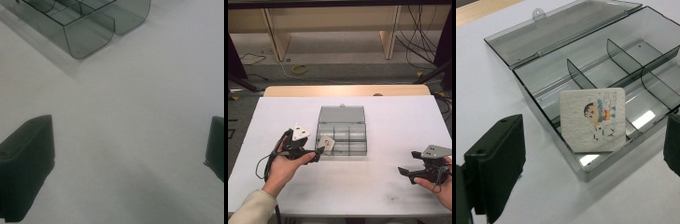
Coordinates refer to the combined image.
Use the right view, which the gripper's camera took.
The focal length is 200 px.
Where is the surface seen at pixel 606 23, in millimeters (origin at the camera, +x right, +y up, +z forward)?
(45, 102, 231)

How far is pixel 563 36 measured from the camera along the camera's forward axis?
0.29 metres

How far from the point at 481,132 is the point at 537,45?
14.3 cm

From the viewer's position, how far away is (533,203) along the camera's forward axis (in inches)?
6.84

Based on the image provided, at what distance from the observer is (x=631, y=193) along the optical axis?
0.564ft

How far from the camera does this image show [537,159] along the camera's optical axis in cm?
19.5

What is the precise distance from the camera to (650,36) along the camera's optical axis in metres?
0.26

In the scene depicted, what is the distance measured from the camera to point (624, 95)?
0.17 metres

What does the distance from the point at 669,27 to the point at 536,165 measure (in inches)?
8.44

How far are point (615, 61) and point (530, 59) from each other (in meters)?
0.11

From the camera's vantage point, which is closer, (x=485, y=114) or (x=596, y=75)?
(x=485, y=114)

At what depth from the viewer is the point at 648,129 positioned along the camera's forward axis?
15.3 cm

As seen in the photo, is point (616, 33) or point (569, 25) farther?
point (569, 25)

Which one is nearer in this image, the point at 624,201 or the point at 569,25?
the point at 624,201

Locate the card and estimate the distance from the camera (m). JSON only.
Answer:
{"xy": [593, 120], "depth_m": 0.180}

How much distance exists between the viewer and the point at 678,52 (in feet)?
0.78

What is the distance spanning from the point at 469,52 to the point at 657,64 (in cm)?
24.9

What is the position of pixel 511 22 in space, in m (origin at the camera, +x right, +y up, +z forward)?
(-0.088, 0.140, 0.319)
